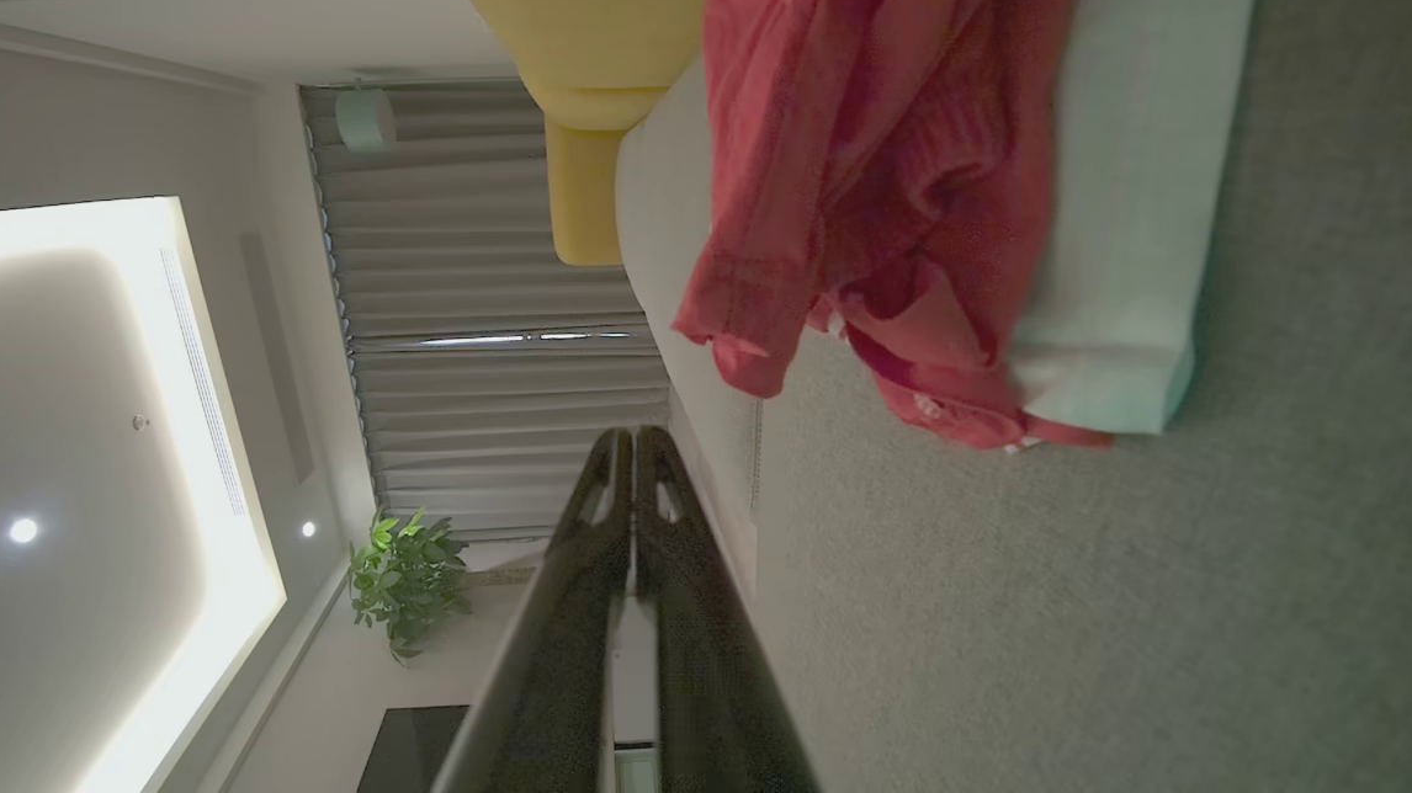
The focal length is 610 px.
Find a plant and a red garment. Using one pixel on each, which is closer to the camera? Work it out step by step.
Plant: pixel (405, 567), depth ≈ 340.5 cm
Red garment: pixel (887, 12), depth ≈ 11.4 cm
Depths: 11.4 < 340.5
Closer: red garment
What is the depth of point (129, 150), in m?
2.408
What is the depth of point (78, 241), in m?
2.203
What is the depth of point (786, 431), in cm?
34.3
